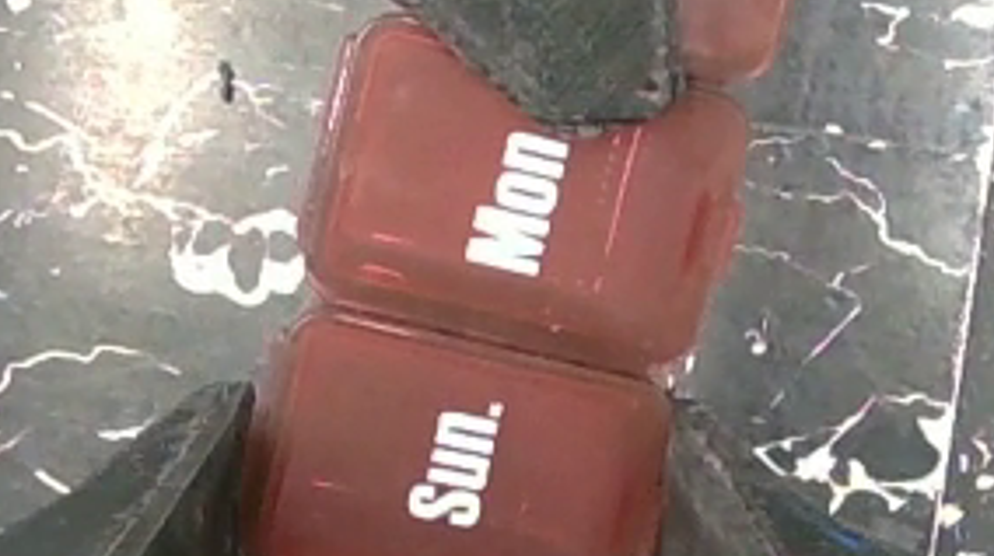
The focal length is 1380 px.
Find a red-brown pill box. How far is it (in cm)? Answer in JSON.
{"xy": [502, 323], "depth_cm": 13.1}
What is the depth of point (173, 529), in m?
0.104
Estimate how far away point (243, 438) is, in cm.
13.3
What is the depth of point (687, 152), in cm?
12.7
